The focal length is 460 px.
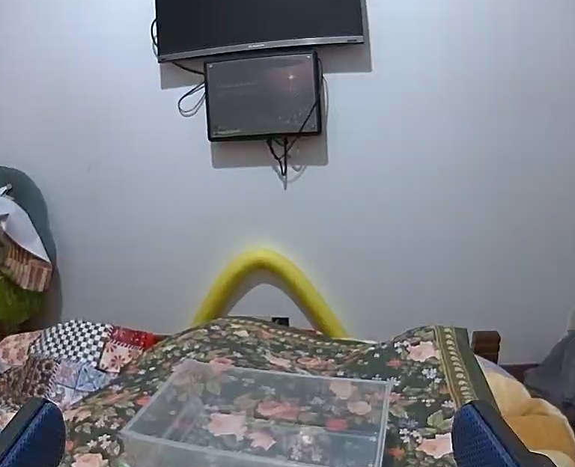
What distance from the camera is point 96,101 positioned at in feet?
5.491

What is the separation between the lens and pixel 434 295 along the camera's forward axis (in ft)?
5.361

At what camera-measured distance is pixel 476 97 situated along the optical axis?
1.483m

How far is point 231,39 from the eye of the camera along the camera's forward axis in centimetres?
149.1

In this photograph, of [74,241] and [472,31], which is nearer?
[472,31]

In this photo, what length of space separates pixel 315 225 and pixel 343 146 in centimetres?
29.7

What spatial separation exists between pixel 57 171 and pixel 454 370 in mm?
1688

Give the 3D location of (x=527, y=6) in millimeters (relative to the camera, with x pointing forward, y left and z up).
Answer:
(1387, -882, 847)

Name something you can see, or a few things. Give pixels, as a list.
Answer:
- empty clear bin (263,425)

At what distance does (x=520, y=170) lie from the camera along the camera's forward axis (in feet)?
4.935

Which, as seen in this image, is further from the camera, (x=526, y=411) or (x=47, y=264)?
(x=47, y=264)

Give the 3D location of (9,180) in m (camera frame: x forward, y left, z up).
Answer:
(1.697, 1.162, 0.248)

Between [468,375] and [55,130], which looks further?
[55,130]

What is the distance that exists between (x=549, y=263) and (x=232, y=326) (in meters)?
1.255

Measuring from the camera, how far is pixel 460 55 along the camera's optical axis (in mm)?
1463

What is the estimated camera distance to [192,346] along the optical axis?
80.1cm

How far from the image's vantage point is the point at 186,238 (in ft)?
5.640

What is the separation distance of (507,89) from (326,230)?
84.5 centimetres
